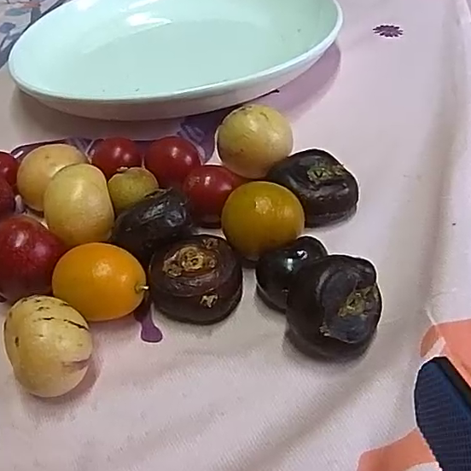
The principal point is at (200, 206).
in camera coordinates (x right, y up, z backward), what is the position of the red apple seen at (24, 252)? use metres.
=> -0.082, -0.016, -0.228
